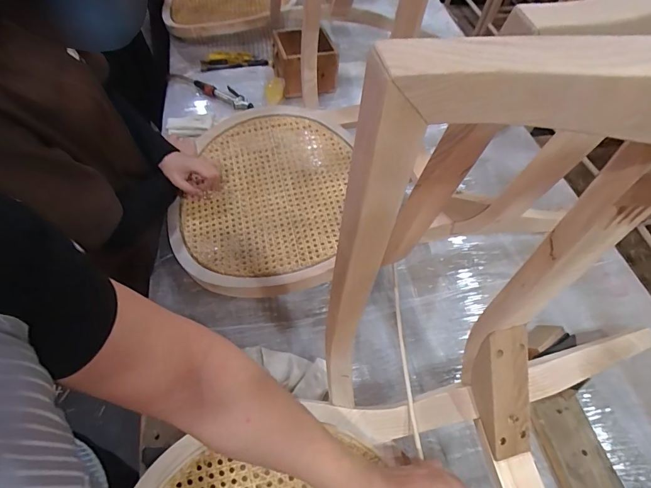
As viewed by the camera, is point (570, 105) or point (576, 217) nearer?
point (570, 105)

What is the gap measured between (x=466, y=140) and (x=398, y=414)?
0.358 meters

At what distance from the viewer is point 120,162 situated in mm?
627

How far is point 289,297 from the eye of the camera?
0.712m

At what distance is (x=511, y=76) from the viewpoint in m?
0.178

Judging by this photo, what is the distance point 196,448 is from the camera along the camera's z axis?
1.608 feet

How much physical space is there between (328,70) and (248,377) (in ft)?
2.787

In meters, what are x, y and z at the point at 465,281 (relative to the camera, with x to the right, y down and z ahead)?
(0.286, 0.077, 0.759)

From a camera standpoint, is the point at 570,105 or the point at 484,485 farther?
the point at 484,485

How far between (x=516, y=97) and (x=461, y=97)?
30mm

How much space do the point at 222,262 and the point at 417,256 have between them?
0.394 meters

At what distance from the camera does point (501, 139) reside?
3.378ft

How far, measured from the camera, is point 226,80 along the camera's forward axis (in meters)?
1.069

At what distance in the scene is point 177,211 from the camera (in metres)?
0.767

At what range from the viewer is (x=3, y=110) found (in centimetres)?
41.0

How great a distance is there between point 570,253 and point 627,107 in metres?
0.164

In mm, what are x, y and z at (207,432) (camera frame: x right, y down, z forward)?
(-115, 184, 362)

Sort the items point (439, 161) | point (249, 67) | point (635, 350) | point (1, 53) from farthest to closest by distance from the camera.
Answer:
point (249, 67)
point (635, 350)
point (1, 53)
point (439, 161)

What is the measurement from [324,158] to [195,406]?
1.902ft

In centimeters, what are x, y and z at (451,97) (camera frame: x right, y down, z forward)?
(6.3, -7.3, 18.3)

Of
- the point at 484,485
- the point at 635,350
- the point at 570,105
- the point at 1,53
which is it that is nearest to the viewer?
the point at 570,105

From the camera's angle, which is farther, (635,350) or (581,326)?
(581,326)

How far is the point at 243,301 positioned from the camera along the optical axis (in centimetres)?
69.5
